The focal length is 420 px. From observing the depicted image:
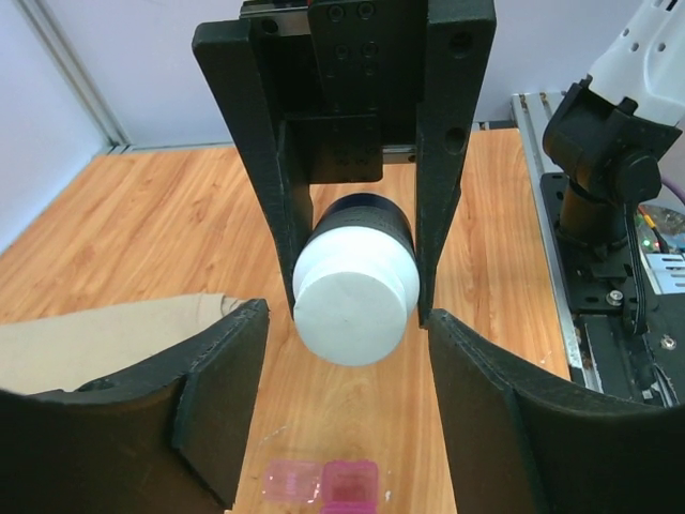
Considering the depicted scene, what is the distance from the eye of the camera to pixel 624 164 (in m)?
0.31

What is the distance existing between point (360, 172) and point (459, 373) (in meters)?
0.13

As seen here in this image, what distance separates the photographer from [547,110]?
0.60m

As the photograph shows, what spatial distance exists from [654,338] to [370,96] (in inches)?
12.54

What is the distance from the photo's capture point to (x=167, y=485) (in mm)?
73

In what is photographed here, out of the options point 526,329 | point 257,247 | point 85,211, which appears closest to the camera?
point 526,329

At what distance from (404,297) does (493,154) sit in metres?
0.47

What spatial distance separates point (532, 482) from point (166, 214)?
59.6 cm

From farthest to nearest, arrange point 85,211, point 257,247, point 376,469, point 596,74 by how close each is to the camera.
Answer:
point 85,211, point 257,247, point 596,74, point 376,469

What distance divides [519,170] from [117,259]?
52.0 centimetres

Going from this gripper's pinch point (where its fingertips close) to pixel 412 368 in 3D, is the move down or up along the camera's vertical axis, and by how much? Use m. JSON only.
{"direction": "down", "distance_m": 0.075}

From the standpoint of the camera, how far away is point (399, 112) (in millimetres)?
176

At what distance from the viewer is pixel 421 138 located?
0.503 feet

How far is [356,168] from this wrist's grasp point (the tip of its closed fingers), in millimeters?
88

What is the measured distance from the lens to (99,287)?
0.50 metres

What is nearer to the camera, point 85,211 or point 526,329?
point 526,329

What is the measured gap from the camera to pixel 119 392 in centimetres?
6.6

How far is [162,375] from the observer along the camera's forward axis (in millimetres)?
80

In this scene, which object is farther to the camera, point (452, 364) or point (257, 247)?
point (257, 247)

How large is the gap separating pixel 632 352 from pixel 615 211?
121mm

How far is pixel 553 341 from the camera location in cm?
35.6

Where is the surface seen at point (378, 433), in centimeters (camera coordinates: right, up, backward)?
(2.3, -13.5, -32.8)

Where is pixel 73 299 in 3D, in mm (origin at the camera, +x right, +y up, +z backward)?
(-329, -46, -493)

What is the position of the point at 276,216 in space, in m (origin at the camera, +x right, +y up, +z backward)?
(-0.030, 0.018, -0.171)

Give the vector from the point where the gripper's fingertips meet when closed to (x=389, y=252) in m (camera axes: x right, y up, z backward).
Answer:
(0.015, 0.022, -0.002)

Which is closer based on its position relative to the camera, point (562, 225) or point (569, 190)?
point (569, 190)

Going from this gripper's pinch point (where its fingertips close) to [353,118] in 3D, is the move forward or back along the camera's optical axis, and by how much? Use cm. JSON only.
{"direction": "forward", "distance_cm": 2.8}
